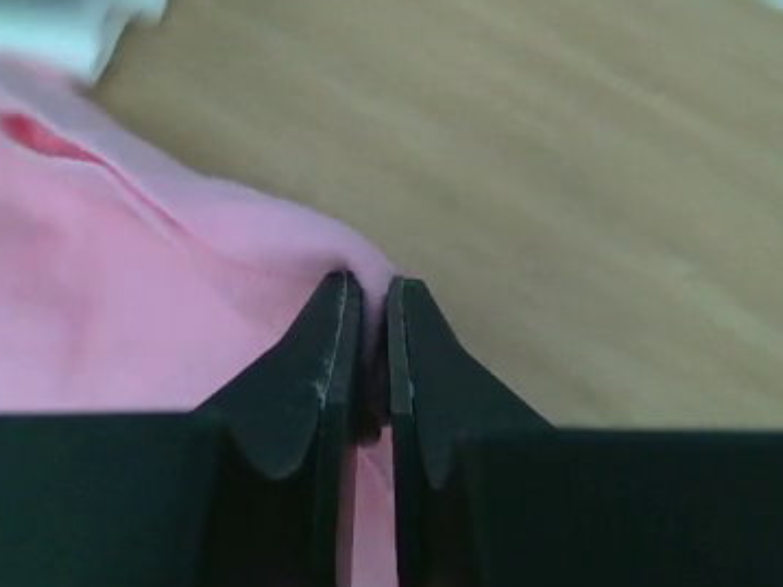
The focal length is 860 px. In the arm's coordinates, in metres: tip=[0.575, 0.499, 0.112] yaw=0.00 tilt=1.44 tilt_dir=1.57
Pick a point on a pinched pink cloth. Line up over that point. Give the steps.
Pinched pink cloth: at (53, 267)
Where the gripper would land: (373, 302)
Gap right in the picture ≈ -0.081 m
Gap up in the picture ≈ 0.036 m
Picture right, in the arm's axes = (cos(yaw), sin(yaw)) = (cos(0.00), sin(0.00)) = (1.000, 0.000)
Picture up, in the arm's axes = (-sin(yaw), cos(yaw)) = (0.000, 1.000)
Move = gap right · picture right + gap up · picture up = -0.081 · (1.000, 0.000) + 0.036 · (0.000, 1.000) = (-0.081, 0.036) m
New position = tip + move = (0.575, 0.499) + (-0.081, 0.036) = (0.494, 0.535) m
Distance to move = √((-0.081)² + 0.036²) = 0.089 m
Lined up before moving (within 0.02 m)? 0.089 ≥ 0.02, so no
